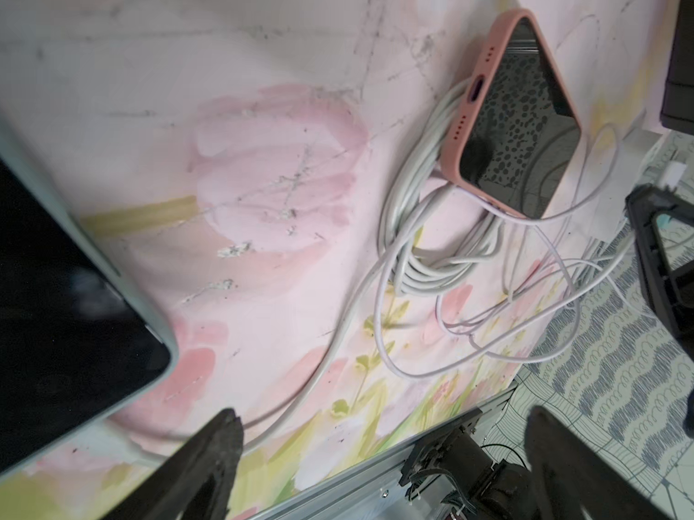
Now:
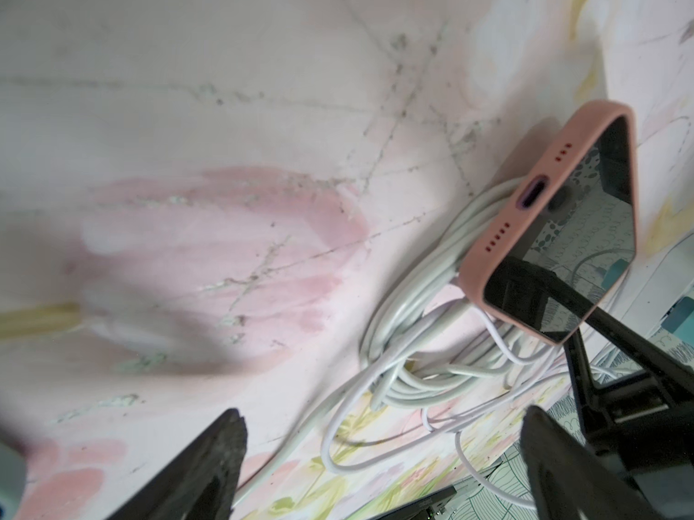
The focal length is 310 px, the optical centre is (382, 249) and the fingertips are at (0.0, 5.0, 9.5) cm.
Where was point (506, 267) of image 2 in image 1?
[474, 155]
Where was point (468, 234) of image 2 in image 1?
[439, 130]
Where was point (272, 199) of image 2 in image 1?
[303, 109]
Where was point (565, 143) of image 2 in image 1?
[490, 47]
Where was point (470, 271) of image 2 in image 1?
[445, 155]
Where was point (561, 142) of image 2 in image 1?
[488, 47]
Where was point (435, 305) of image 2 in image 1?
[427, 192]
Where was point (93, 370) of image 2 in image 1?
[205, 255]
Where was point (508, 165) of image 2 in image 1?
[459, 71]
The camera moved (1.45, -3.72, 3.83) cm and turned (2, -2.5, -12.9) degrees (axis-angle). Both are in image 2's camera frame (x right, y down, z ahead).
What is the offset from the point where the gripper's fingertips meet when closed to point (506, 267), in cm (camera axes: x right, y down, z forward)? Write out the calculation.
Same point in image 1: (474, 155)
Lens distortion: small, but non-square pixels can throw off triangulation
Estimated depth ≈ 10.5 cm
Right of the camera = (x − centre x) × depth / focal length = (506 − 382) × 10.5 / 310 = 4.2 cm
Down from the camera = (y − centre y) × depth / focal length = (267 − 249) × 10.5 / 310 = 0.6 cm
From the fingertips = (right, down, depth) − fingertips = (4.2, 0.6, 10.5) − (0.0, 5.0, 9.5) = (4.2, -4.4, 1.0) cm
Would the fingertips close on that exact spot? no
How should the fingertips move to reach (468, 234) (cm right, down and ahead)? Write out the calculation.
Same point in image 1: (439, 130)
Lens distortion: small, but non-square pixels can throw off triangulation
Estimated depth ≈ 11.1 cm
Right of the camera = (x − centre x) × depth / focal length = (468 − 382) × 11.1 / 310 = 3.1 cm
Down from the camera = (y − centre y) × depth / focal length = (234 − 249) × 11.1 / 310 = -0.5 cm
From the fingertips = (right, down, depth) − fingertips = (3.1, -0.5, 11.1) − (0.0, 5.0, 9.5) = (3.1, -5.5, 1.6) cm
Would the fingertips close on that exact spot? no
